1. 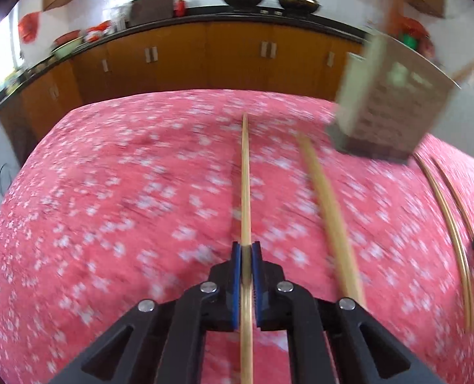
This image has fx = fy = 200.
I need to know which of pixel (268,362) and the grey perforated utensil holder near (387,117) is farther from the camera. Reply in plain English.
In terms of distance to the camera, between pixel (268,362) and the grey perforated utensil holder near (387,117) the larger belongs to the grey perforated utensil holder near (387,117).
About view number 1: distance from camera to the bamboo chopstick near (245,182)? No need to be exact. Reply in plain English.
Looking through the camera, the bamboo chopstick near (245,182) is about 157 mm away.
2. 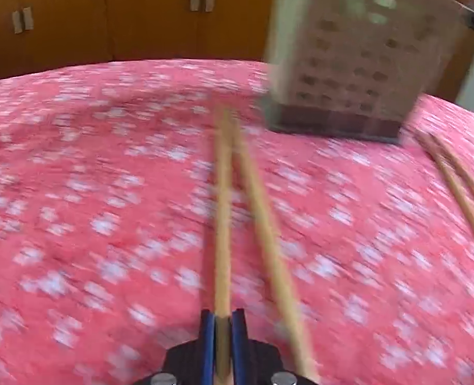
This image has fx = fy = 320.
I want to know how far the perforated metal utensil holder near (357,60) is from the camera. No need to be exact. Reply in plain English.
From the lens, the perforated metal utensil holder near (357,60) is about 198 mm away.
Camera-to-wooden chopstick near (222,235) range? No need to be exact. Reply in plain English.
The camera is separated from the wooden chopstick near (222,235) by 154 mm.
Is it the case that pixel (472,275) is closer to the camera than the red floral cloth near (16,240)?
nope
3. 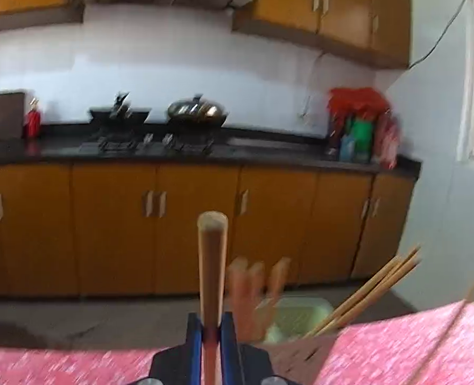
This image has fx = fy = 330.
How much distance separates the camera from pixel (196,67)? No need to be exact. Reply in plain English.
The camera's distance to pixel (196,67) comes out to 1858 mm.
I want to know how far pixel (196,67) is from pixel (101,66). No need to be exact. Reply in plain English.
Straight-line distance, pixel (196,67) to pixel (101,66): 555 mm.
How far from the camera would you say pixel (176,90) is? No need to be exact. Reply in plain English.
The range from the camera to pixel (176,90) is 1859 mm.
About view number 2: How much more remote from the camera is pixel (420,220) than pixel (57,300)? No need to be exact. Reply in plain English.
With pixel (57,300) set to zero depth, pixel (420,220) sits at 68 mm.
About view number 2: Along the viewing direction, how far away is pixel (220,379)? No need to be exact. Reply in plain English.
The range from the camera to pixel (220,379) is 103 mm.
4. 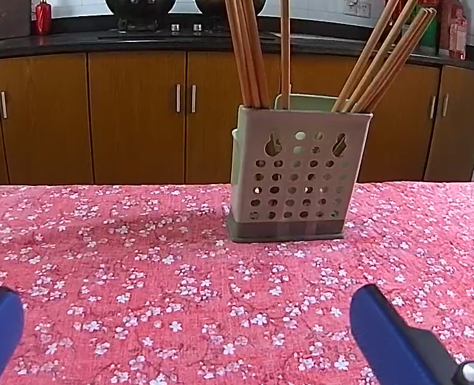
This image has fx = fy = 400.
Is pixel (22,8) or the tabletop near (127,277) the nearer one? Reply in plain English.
In the comparison between pixel (22,8) and the tabletop near (127,277), the closer to the camera is the tabletop near (127,277).
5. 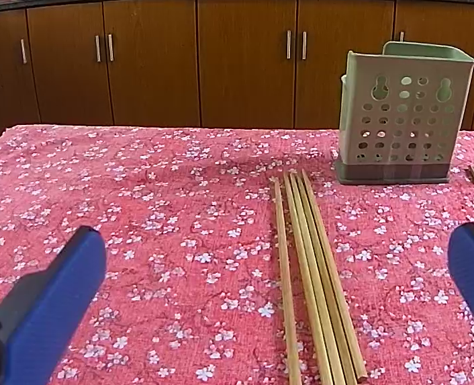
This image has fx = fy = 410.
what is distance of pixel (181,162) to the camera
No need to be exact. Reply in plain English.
The picture puts pixel (181,162) at a depth of 474 mm.
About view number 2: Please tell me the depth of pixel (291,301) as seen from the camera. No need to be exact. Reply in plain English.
The depth at pixel (291,301) is 132 mm.
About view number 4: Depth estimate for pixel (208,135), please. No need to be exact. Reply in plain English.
The camera sees pixel (208,135) at a depth of 1574 mm.
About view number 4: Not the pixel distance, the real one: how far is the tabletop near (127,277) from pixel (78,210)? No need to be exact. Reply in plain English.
A string stretched from the tabletop near (127,277) to pixel (78,210) would measure 143 mm.
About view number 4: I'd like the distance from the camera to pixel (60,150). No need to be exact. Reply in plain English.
Pixel (60,150) has a depth from the camera of 1480 mm.
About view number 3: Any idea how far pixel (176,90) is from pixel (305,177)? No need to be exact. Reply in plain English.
A string stretched from pixel (176,90) to pixel (305,177) would measure 905 mm.
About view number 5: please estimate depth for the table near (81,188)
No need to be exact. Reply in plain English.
The depth of the table near (81,188) is 423 mm.
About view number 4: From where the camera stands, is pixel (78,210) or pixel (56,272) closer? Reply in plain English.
When pixel (78,210) and pixel (56,272) are compared by distance to the camera, the closer is pixel (56,272).
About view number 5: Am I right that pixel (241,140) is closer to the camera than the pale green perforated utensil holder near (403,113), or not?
nope
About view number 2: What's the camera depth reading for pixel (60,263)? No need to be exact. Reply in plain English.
Measured from the camera, pixel (60,263) is 132 mm away.
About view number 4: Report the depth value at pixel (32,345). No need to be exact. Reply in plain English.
The picture puts pixel (32,345) at a depth of 246 mm.
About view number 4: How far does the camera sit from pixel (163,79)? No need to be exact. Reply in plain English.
From the lens, pixel (163,79) is about 1446 mm away.
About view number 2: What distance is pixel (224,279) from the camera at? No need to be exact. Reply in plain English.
As far as I can tell, pixel (224,279) is 135 mm from the camera.
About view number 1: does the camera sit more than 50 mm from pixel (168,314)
yep
